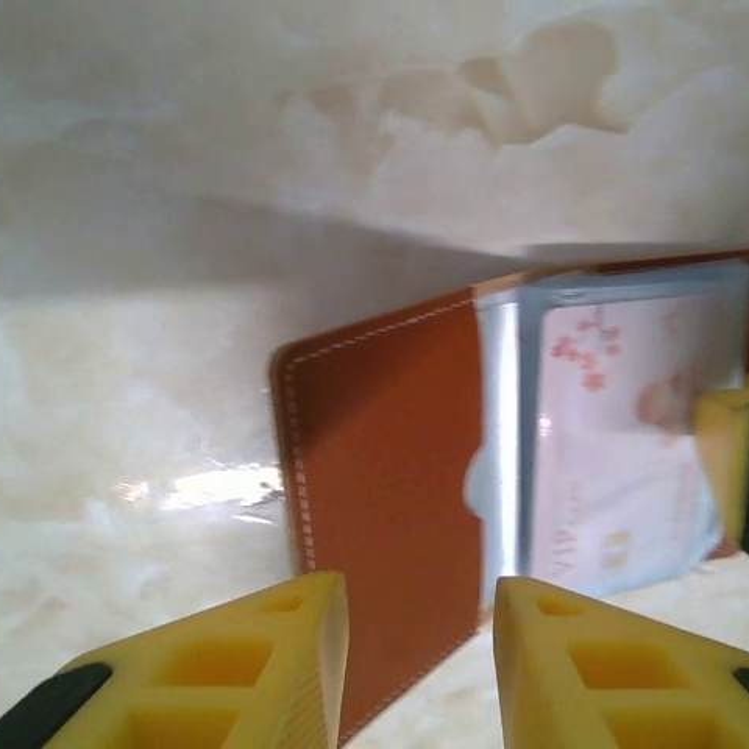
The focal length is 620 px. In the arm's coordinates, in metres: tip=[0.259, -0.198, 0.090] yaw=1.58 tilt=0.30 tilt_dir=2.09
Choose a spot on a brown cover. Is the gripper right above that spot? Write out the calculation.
Brown cover: at (383, 486)
Going straight down, the gripper lands at: (350, 431)
Offset right in the image ≈ 0.008 m
Offset up in the image ≈ -0.016 m
Image right, in the arm's axes = (cos(yaw), sin(yaw)) = (cos(1.58), sin(1.58)) = (-0.009, 1.000)
Image up, in the arm's axes = (-sin(yaw), cos(yaw)) = (-1.000, -0.009)
Move = offset right × image right + offset up × image up = 0.008 × (-0.009, 1.000) + (-0.016) × (-1.000, -0.009) = (0.016, 0.008) m
New position = tip + move = (0.259, -0.198) + (0.016, 0.008) = (0.275, -0.190) m
Length of the move = √(0.016² + 0.008²) = 0.018 m
Lined up (within 0.02 m)? 0.018 < 0.02, so yes
